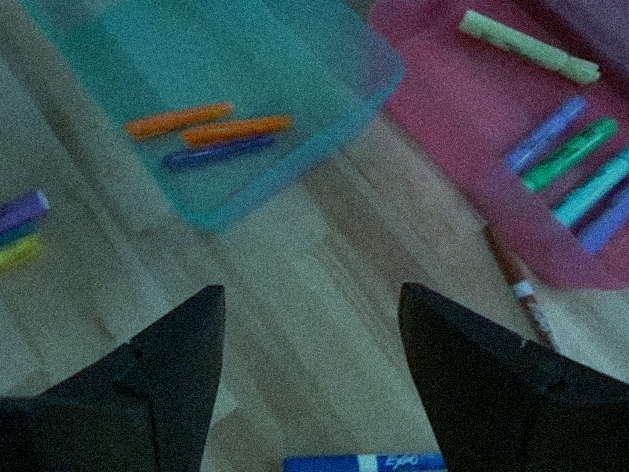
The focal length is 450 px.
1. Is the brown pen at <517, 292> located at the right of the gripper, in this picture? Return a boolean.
true
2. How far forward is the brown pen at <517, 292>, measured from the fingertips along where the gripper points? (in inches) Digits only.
7.3
